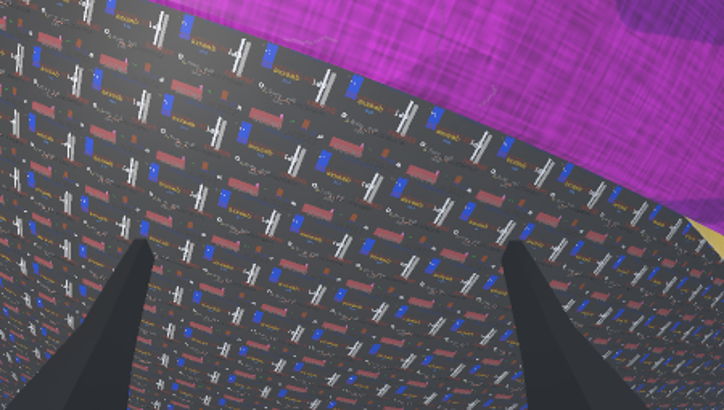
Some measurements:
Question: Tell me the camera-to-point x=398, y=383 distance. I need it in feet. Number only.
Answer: 5.6

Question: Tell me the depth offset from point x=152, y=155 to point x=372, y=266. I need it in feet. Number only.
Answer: 0.7

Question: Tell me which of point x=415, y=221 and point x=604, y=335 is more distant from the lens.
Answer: point x=604, y=335

